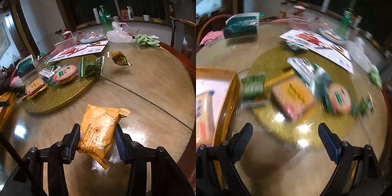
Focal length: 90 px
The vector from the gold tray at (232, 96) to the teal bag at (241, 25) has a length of 29 cm.
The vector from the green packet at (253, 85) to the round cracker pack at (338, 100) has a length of 18 cm.
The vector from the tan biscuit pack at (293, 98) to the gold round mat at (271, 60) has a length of 14 cm.
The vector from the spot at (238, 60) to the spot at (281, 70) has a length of 15 cm.
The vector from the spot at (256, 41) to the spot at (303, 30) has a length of 26 cm.
